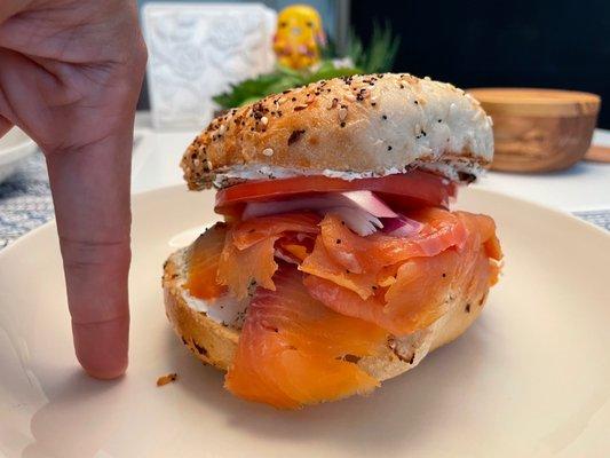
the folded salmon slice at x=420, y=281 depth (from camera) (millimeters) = 255
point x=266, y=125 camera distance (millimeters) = 262
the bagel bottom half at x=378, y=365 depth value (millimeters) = 256
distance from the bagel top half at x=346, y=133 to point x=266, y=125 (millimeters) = 26
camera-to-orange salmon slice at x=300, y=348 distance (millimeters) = 254
